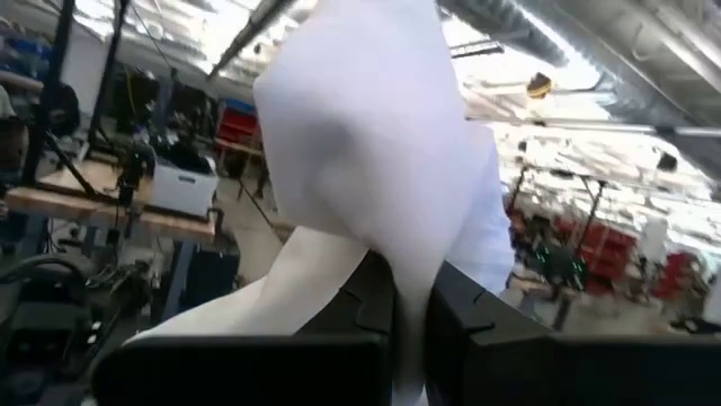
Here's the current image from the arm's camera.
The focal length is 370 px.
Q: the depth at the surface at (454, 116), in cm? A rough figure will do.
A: About 10cm.
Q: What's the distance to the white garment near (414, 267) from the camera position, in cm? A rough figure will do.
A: About 9cm.
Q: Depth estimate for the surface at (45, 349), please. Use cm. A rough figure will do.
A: About 36cm.
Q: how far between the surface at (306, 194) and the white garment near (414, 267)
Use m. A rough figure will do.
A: About 0.04m.
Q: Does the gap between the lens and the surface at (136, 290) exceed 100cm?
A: No.
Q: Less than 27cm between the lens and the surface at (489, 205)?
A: Yes.
